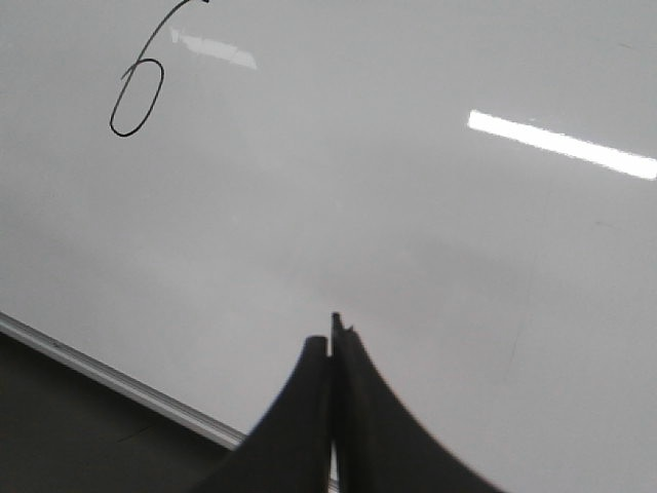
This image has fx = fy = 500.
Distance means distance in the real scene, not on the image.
Input: What is the direct line distance between pixel (118, 335) and pixel (26, 77)?
Output: 23.2 cm.
Input: Could you estimate how far pixel (422, 111) is from the camera?
Output: 32.9 cm.
Input: Quick one: depth of pixel (398, 327)?
Output: 35.7 cm.
